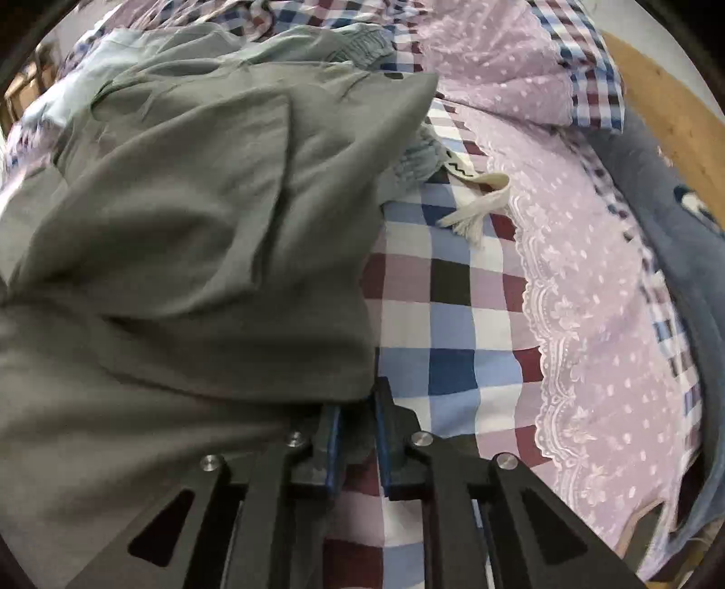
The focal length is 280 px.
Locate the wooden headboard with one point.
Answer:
(671, 104)

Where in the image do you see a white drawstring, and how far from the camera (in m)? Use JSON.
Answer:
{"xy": [476, 209], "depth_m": 0.158}

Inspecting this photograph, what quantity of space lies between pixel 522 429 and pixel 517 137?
1.062 ft

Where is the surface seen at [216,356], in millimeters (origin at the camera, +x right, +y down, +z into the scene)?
(-50, 15, 89)

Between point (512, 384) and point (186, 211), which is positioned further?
point (512, 384)

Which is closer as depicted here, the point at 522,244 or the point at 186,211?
the point at 186,211

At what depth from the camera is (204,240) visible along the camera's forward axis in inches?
3.41

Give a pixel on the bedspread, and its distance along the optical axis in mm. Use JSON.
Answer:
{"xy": [453, 317], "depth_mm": 137}

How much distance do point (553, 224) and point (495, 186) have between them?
64mm

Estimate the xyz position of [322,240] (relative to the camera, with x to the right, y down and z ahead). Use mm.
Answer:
(-12, -25, 95)

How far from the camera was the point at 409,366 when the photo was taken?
12.6 cm

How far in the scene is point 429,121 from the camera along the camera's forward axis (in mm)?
220

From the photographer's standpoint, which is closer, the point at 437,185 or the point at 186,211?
the point at 186,211

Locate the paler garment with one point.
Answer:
[345,45]

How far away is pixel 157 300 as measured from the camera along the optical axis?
0.271ft

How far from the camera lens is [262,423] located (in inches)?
3.65

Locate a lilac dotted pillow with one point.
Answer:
(499, 68)

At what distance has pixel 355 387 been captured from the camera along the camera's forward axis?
0.327 feet

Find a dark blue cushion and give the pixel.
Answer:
(680,249)

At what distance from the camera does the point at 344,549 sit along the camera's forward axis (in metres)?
0.076

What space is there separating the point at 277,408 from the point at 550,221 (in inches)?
9.28

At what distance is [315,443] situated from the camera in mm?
78

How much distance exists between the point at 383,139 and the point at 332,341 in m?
0.083
